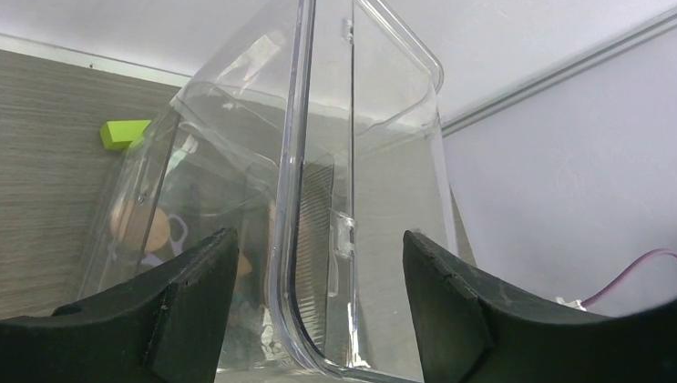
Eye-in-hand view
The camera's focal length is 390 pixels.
Q1. Order the point at (124, 137) and the point at (203, 276) by distance to the camera: which is closest? Format: JSON
A1. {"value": "point at (203, 276)"}

Q2. Of the two, the point at (660, 275) and the point at (17, 208), which is closest to the camera? Format: JSON
A2. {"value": "point at (17, 208)"}

Q3. The point at (660, 275) and the point at (2, 50): distance (cm)? Format: JSON
A3. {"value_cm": 109.2}

Q4. Which of the point at (2, 50) and the point at (450, 72) is at the front, depth-wise? Format: JSON
A4. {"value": "point at (2, 50)"}

Q5. Let me know the depth of the point at (142, 320). (Unit: cm) Format: JSON
A5. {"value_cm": 7.1}

